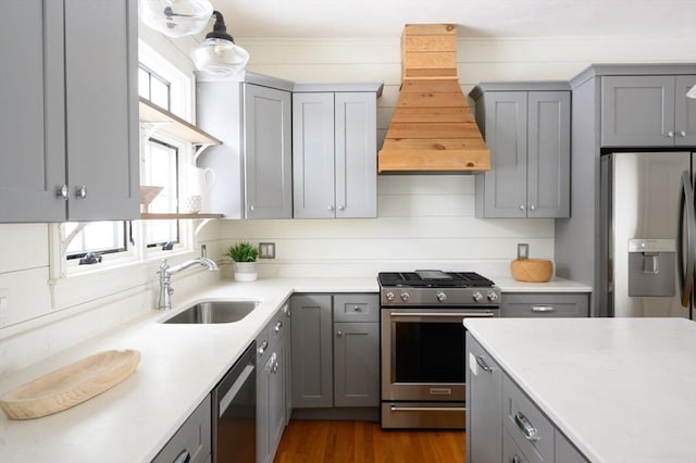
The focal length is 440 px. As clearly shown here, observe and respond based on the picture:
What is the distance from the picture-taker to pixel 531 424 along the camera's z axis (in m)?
1.19

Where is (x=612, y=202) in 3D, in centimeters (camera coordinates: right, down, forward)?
(167, -18, 276)

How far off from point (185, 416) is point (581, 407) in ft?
3.05

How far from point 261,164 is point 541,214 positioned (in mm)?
2049

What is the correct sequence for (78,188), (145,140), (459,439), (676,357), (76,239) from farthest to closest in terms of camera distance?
(459,439) → (145,140) → (76,239) → (676,357) → (78,188)

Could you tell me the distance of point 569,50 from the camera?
347 cm

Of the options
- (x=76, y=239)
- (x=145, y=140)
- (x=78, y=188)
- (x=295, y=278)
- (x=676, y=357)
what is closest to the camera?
(x=78, y=188)

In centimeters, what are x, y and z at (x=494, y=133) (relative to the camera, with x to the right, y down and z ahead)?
(106, -72, 319)

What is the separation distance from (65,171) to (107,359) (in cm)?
62

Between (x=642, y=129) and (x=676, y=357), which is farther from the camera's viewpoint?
(x=642, y=129)

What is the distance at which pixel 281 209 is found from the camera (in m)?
3.15

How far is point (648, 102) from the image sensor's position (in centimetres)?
285

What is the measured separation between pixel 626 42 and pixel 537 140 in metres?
1.19

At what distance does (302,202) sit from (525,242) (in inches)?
71.2

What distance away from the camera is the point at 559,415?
972mm

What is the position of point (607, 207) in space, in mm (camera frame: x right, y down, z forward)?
(1666, -157, 2816)

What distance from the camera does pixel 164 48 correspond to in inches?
97.7

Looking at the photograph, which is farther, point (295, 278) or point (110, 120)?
point (295, 278)

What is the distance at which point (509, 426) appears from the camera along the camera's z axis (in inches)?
54.2

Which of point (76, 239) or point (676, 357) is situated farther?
point (76, 239)

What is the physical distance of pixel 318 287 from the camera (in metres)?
3.00

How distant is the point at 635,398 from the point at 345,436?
6.95 feet

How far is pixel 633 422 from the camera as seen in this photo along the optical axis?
36.4 inches
